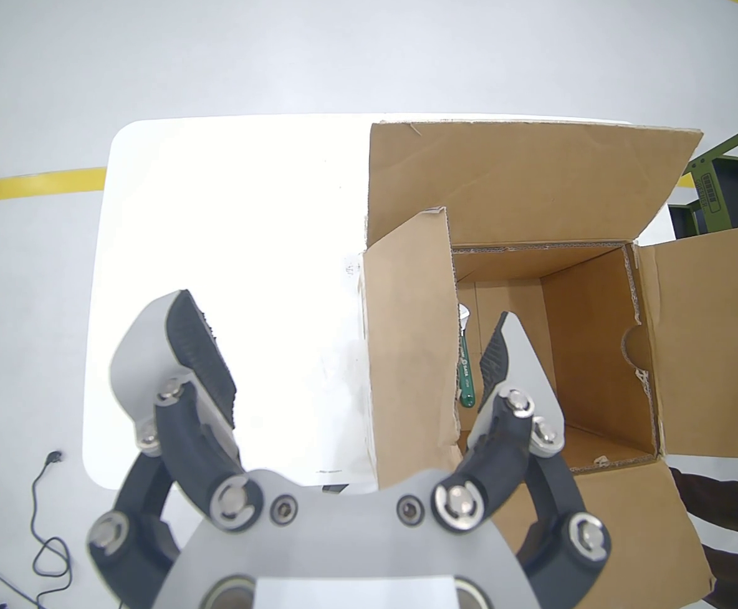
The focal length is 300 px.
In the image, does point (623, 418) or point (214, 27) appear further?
point (214, 27)

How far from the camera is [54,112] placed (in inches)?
18.44

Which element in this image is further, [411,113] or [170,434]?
[411,113]

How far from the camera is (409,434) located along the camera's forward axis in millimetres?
247

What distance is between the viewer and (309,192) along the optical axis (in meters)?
0.484

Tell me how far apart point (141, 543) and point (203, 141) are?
58.5 cm

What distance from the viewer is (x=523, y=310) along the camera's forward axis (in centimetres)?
48.0

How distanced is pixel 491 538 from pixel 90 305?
59.2 cm

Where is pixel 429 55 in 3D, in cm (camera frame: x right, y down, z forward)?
(11.8, -48.4, 55.9)

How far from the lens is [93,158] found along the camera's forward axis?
460 mm

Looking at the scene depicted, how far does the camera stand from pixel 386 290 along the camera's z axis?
0.917 ft

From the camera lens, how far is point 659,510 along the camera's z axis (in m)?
0.273

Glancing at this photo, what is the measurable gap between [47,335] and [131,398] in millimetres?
552

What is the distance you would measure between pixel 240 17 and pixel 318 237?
1.669 feet

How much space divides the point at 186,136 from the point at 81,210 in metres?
0.216

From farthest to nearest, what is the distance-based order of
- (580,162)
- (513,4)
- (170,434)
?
(513,4), (580,162), (170,434)

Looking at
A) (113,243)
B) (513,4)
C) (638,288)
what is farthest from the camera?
(513,4)

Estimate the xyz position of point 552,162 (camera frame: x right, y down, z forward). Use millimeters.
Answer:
(158, -122, 256)

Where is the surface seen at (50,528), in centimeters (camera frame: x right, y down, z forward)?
(-47.3, 33.6, 36.8)

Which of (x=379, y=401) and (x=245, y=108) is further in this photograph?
(x=245, y=108)

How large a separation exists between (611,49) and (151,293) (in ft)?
3.418

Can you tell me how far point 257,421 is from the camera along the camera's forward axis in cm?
42.4

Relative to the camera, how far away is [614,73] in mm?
598
